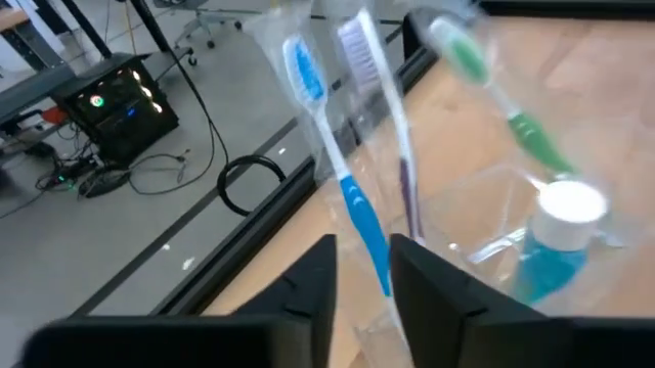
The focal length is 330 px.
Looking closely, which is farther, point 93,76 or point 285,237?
point 93,76

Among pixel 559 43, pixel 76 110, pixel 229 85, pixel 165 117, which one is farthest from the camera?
pixel 229 85

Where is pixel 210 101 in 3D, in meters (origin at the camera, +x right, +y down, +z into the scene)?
(-0.842, -0.602, 2.320)

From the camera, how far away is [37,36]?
176.0 centimetres

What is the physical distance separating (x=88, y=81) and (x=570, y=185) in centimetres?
228.7

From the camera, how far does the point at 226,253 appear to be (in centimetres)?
25.5

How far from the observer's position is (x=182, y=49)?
2910mm

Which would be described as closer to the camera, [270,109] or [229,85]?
[270,109]

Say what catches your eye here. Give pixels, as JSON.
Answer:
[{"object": "blue toothbrush", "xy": [348, 189]}]

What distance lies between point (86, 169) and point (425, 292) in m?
2.48

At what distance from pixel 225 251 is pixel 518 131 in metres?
0.26

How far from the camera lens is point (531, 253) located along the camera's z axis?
14.4 cm

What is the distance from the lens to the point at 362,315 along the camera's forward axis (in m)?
0.21

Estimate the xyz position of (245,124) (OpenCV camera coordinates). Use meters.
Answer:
(-0.517, -0.384, 2.011)

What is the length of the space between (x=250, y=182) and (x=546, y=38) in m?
1.39

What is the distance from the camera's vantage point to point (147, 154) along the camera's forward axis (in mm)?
2025

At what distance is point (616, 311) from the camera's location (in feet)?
0.59

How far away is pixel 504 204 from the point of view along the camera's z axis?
243 millimetres
